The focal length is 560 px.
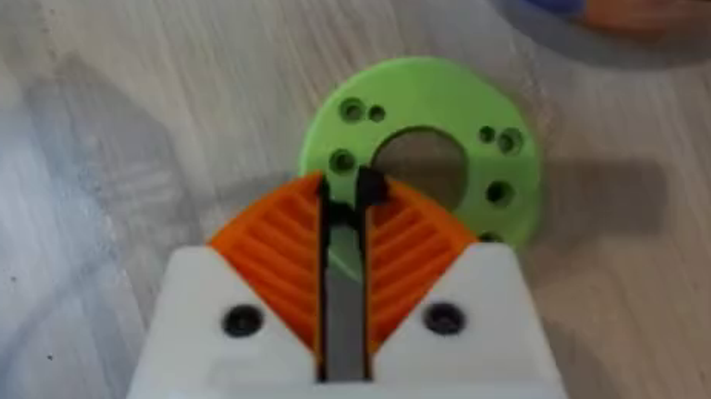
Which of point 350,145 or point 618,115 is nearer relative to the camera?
point 350,145

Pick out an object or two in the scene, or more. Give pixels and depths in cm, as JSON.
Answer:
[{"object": "green disc", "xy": [505, 203], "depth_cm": 21.3}]

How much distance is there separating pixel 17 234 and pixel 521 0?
22.8 cm

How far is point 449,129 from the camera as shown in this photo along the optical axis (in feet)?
0.701

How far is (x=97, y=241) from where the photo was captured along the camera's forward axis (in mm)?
227

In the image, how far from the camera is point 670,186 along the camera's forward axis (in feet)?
0.759

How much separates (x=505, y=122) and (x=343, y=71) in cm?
6.7

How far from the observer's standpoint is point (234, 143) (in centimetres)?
22.7

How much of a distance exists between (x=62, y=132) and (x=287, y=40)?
0.101 m

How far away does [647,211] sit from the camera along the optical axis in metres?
0.231

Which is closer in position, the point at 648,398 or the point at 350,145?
the point at 350,145

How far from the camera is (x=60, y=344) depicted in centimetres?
22.8

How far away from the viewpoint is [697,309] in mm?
232

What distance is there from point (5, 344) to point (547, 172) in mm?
233

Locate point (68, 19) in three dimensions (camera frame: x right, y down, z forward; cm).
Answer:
(-11.9, -7.5, 22.5)

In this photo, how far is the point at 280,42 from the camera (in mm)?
227

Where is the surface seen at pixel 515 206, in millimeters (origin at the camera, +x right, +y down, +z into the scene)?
(59, 2, 211)

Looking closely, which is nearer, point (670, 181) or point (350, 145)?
point (350, 145)
